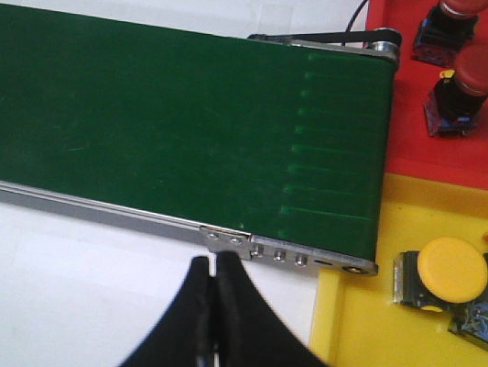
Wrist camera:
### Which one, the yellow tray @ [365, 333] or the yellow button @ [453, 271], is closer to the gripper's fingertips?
the yellow button

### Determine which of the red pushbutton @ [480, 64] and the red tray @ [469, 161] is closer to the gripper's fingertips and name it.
the red pushbutton

